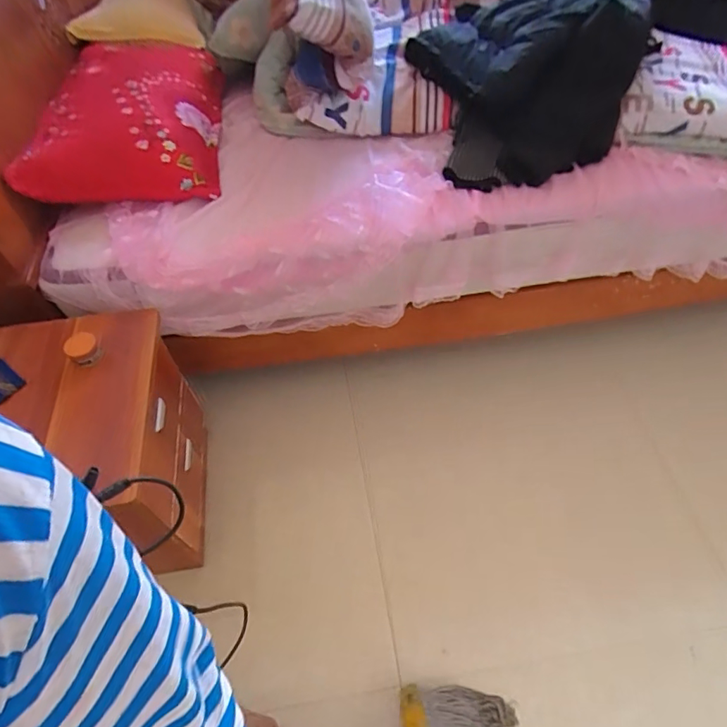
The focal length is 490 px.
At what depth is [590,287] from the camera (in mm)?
1288

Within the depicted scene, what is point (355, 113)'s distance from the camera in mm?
1226

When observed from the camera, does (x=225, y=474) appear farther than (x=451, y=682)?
Yes

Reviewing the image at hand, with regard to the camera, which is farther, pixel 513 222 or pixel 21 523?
pixel 513 222

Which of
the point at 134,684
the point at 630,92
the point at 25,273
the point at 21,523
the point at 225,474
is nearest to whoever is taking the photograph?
the point at 21,523

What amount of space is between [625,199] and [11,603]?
50.53 inches

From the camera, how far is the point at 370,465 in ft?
4.515

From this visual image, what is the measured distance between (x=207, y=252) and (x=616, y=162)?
95.1 cm

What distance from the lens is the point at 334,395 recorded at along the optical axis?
1461mm

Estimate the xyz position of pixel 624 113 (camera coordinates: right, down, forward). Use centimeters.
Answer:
(60.2, -57.6, 115.0)

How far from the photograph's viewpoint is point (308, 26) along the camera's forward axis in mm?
1008

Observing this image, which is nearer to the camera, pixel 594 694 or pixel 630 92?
pixel 594 694

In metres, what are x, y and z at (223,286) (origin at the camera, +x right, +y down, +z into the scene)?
(-0.292, -0.160, 1.018)

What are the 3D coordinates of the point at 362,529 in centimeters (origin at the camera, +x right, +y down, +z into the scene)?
(-0.3, 44.3, 129.9)

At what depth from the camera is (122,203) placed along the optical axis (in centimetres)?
108.4

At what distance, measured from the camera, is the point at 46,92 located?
119.2 centimetres

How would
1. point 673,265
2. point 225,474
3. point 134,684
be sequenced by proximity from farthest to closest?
point 225,474, point 673,265, point 134,684

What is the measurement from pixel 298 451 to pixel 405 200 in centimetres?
77.9

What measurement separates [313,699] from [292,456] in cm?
62.1

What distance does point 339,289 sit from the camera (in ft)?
3.666

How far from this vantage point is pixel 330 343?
1.280m

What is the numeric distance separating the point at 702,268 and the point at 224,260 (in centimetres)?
118.9

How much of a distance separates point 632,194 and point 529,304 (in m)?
0.339
